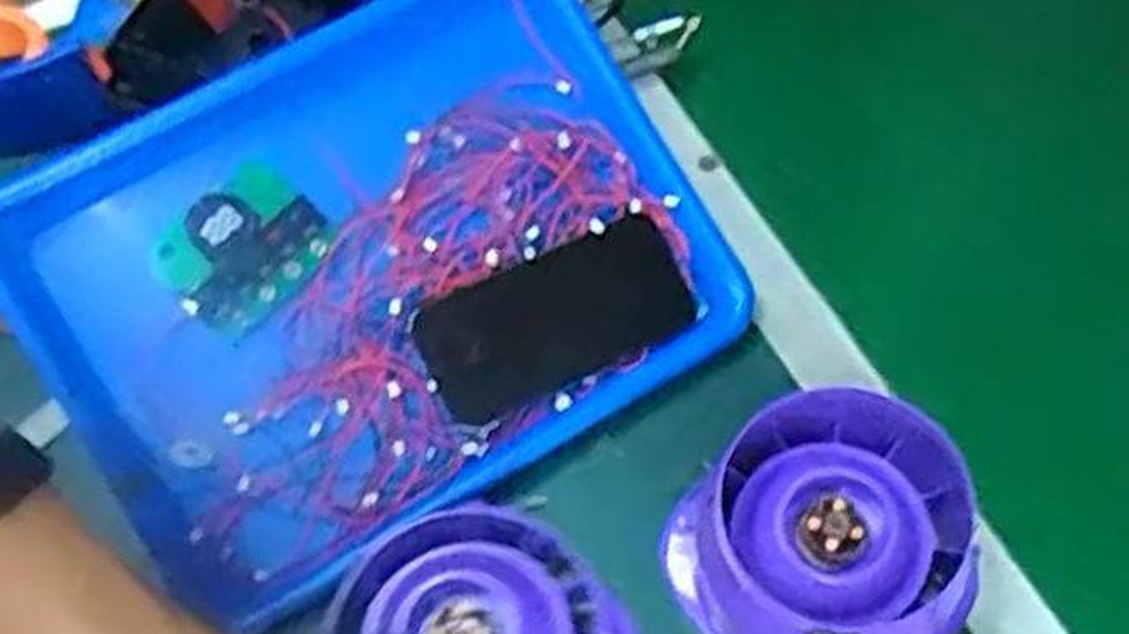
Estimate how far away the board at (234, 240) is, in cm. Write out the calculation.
Edge pixels: (184, 312), (303, 193)
Physical span ~ 8.7 cm
Apparent span = sqrt((303 - 184)**2 + (312 - 193)**2) = 168 px
Focal length ~ 1200 px
Distance = focal length * physical span / apparent span = 1200 * 8.7 / 168 = 62.1 cm
